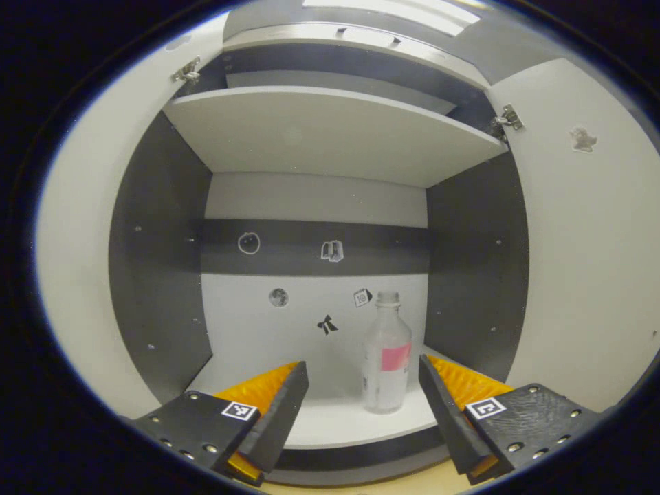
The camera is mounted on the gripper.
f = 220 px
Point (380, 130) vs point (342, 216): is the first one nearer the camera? Yes.
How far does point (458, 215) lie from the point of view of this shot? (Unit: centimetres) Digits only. 37.9
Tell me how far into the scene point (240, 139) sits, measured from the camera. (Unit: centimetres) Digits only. 28.5
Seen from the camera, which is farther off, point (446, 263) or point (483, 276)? point (446, 263)
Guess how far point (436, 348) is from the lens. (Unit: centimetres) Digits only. 41.5
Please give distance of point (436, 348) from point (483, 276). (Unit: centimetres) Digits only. 23.8
